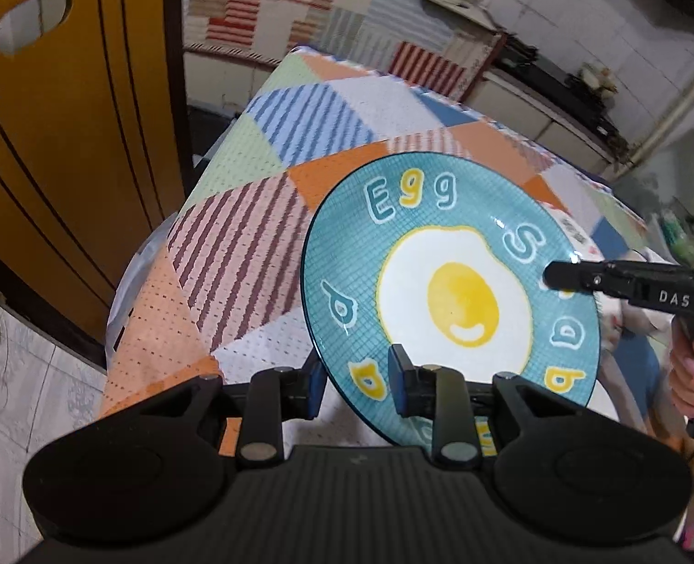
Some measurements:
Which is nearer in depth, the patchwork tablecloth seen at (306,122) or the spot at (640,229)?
patchwork tablecloth seen at (306,122)
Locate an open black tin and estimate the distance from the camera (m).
not visible
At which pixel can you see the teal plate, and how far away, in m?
(449,282), 0.199 m
